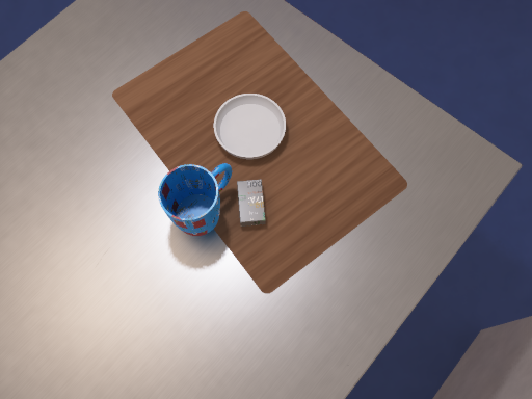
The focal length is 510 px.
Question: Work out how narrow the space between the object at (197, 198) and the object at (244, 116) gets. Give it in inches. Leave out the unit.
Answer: 1.4

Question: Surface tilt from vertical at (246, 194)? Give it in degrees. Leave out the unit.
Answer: 90

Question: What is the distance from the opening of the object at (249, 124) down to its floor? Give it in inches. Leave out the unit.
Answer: 0.7

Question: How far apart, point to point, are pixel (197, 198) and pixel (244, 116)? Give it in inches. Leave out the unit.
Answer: 5.8

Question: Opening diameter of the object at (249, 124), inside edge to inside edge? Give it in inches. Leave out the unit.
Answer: 3.9

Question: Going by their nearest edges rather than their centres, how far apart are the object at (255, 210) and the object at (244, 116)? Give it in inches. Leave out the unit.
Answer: 1.3

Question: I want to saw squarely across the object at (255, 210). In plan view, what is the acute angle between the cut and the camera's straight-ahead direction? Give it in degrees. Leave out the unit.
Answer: 85

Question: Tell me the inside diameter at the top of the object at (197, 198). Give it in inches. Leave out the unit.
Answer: 2.7

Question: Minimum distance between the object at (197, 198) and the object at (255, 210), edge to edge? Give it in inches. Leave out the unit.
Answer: 0.5

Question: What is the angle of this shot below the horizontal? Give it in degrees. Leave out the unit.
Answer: 70

